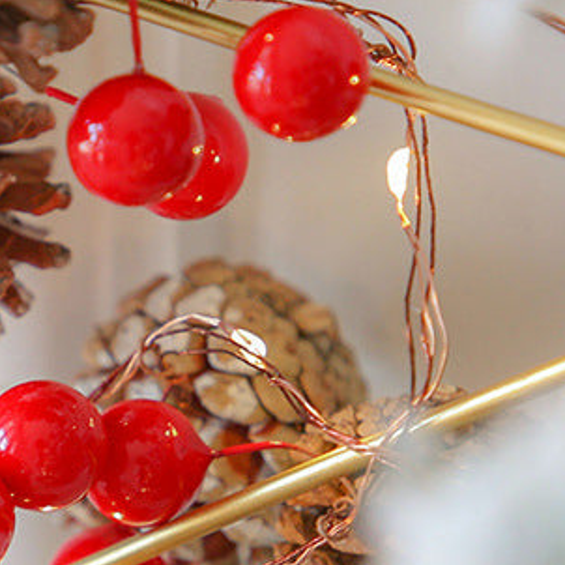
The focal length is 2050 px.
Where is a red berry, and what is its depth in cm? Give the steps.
Position in the image: (300, 73)
Opposite edges: (238, 100), (363, 47)
Span in pixels = √((363 − 238)² + (100 − 47)²) = 136 px
Physical span ≈ 1.4 cm
Distance from the camera = focal length × physical span / span in pixels = 2050 × 1.4 / 136 = 21.1 cm
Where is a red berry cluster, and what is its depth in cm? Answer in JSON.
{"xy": [53, 476], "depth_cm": 22.5}
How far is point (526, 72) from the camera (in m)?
0.288
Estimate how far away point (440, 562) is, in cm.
12.9
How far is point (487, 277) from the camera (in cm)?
29.8
